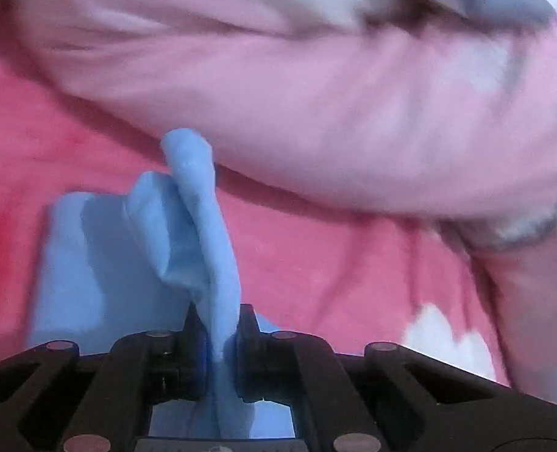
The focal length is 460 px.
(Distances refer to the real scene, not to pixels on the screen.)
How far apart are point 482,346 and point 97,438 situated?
0.476 meters

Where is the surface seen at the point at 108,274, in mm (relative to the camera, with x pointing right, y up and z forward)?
(-74, -22, 190)

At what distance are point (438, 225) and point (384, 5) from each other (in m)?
0.260

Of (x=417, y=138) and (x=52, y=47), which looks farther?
(x=417, y=138)

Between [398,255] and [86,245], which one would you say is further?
[398,255]

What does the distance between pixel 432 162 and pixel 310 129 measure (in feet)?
0.289

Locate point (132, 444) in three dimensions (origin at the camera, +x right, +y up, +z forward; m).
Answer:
(-0.022, -0.035, 0.063)

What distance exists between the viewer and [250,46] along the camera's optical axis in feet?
0.708

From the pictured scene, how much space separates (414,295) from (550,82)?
0.691ft

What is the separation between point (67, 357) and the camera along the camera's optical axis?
3.22 inches

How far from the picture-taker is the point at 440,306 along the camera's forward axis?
0.414 meters

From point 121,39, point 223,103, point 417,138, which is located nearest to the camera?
point 121,39

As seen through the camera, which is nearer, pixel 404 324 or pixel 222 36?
pixel 222 36

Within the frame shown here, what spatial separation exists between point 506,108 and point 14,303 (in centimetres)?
31.3

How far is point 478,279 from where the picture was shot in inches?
18.56

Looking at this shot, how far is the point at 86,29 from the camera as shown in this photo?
179mm

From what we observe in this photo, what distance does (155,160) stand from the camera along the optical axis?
254 millimetres

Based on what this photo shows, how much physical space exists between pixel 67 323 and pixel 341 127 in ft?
0.559

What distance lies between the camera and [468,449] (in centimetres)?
6.4

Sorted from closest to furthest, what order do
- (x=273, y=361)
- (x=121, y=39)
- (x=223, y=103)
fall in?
(x=273, y=361) < (x=121, y=39) < (x=223, y=103)

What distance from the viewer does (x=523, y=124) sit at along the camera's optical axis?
0.925ft

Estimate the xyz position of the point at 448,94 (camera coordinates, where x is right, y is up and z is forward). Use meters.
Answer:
(0.106, 0.079, 0.257)

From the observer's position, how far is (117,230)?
0.670ft
